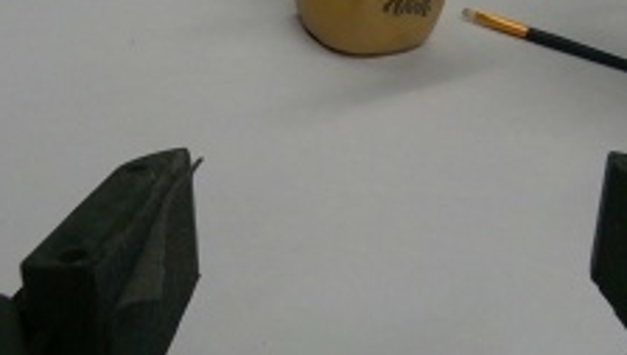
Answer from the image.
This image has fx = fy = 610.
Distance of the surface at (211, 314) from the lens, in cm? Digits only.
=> 20.3
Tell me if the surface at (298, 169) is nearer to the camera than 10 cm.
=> No
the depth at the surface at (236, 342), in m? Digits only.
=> 0.197
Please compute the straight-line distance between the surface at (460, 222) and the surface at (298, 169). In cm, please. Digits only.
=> 7.3
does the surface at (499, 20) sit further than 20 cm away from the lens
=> Yes
